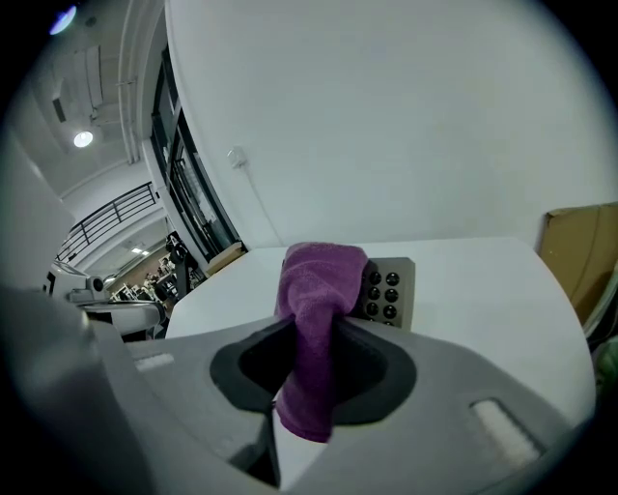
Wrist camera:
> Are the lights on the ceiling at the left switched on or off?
They are switched on.
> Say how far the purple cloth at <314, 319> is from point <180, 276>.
about 161.9 centimetres
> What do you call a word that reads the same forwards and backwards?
A palindrome
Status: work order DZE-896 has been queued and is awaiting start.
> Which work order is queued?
DZE-896
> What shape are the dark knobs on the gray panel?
They are round.
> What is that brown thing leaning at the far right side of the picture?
It looks like a piece of cardboard.
